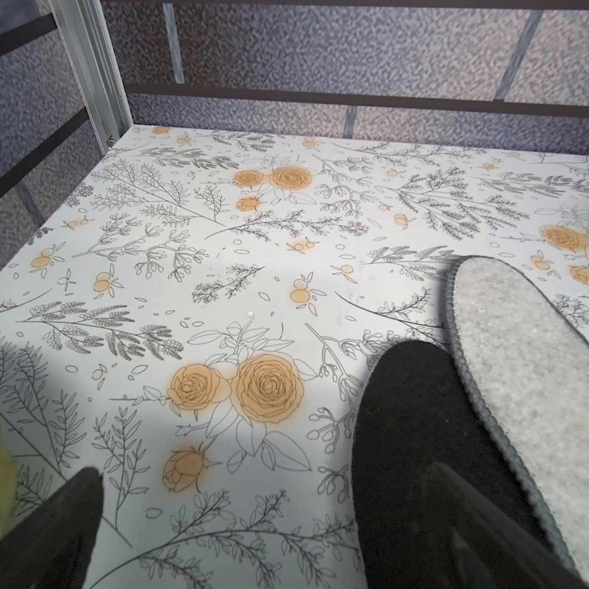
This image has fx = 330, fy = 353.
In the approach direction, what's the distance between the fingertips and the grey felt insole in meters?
0.076 metres.
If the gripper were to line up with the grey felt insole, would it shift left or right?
Right.
